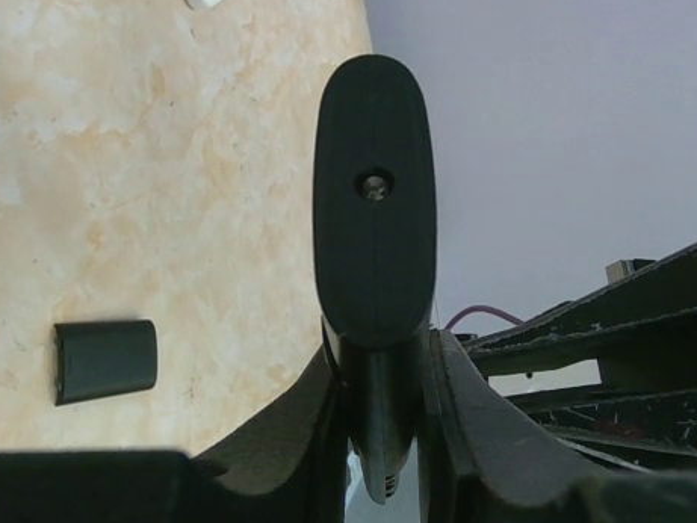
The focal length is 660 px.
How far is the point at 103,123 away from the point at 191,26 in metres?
0.118

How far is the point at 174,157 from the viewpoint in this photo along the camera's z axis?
0.420 meters

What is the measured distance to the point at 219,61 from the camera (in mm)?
477

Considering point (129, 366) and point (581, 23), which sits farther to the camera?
point (581, 23)

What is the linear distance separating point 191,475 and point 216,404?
422mm

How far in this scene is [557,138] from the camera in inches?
31.87

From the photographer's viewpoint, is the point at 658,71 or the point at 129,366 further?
the point at 658,71

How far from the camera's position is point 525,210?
85.9 cm

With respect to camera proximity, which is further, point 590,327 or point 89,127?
point 89,127

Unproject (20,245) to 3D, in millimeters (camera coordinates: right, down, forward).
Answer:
(-151, -7, 312)

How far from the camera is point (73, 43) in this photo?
1.140 ft

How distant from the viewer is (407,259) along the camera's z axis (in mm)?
78

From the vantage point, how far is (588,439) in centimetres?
16.5

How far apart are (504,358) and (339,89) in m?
0.115

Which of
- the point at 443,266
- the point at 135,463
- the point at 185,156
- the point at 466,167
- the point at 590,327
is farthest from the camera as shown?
the point at 443,266

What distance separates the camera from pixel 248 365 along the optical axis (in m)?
0.488

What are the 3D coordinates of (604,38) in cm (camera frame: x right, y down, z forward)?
(30.2, -26.3, 74.8)

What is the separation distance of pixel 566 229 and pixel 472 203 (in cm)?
12.9

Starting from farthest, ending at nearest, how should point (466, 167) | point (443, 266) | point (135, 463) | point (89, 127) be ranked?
point (443, 266) → point (466, 167) → point (89, 127) → point (135, 463)

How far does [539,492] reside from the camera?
0.063m

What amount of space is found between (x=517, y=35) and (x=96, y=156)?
0.584m

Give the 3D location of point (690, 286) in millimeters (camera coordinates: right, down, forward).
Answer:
(88, 6, 161)

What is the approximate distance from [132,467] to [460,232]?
2.907 ft
